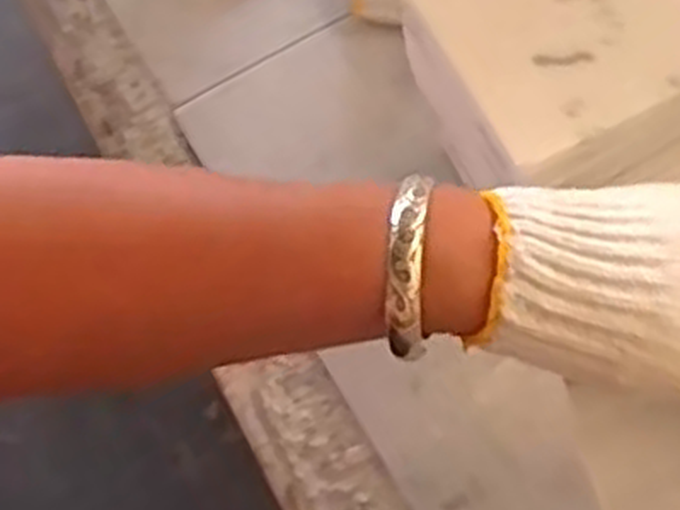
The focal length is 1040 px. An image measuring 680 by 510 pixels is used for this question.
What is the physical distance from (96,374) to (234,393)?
0.568ft

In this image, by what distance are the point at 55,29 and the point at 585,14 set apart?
0.362m

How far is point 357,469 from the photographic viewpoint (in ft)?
1.603

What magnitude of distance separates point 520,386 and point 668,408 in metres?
0.158

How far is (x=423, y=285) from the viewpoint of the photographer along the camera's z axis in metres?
0.306

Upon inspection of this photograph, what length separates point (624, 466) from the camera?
36.3 centimetres

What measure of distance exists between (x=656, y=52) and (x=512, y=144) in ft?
0.224

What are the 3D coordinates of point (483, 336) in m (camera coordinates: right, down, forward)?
(0.043, 0.024, 0.314)

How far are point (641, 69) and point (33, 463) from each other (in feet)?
4.029

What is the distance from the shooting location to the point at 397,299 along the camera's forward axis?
1.011 ft

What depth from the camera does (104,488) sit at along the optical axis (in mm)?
1411

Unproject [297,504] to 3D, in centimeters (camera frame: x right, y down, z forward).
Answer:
(-1.7, 11.1, 49.5)

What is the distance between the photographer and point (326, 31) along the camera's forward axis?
0.586 metres

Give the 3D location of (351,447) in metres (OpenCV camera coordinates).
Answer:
(0.007, 0.087, 0.492)

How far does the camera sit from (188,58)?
1.944 ft

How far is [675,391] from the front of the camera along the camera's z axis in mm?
313

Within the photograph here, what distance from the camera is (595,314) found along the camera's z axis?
300mm

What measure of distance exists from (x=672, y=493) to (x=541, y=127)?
0.460 feet
